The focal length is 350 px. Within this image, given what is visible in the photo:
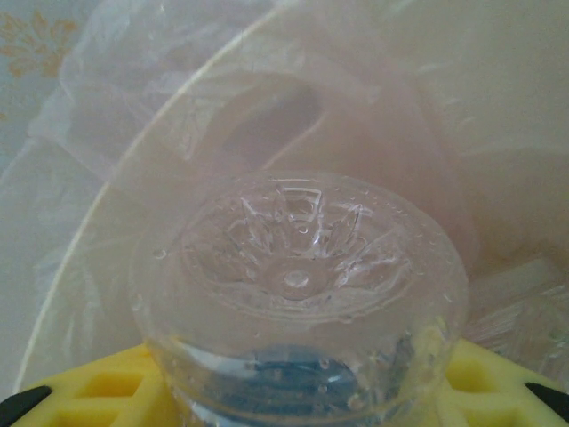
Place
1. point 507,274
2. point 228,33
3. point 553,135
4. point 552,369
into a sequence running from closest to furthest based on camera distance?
point 228,33
point 553,135
point 552,369
point 507,274

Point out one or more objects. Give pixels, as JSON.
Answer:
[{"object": "clear bottle", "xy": [298, 285]}]

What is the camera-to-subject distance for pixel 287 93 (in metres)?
0.122

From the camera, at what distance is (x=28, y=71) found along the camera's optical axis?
0.237 m

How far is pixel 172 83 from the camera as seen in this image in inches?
4.29

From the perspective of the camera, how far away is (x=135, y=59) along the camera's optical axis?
10.2cm

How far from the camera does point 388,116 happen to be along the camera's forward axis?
0.141m

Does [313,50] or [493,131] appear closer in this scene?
[313,50]

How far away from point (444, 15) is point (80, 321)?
0.152m

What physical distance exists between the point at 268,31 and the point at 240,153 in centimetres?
4.6

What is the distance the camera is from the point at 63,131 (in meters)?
0.103

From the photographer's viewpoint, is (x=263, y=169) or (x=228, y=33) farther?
(x=263, y=169)

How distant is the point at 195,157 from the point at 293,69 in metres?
0.045

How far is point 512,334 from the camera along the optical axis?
23.0cm

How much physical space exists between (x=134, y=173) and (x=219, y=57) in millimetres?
47

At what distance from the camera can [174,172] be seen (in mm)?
124

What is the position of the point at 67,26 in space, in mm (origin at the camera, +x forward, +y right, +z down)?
(218, -134, -118)

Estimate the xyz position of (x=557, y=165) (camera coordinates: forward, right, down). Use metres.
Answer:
(0.153, 0.123, -0.021)
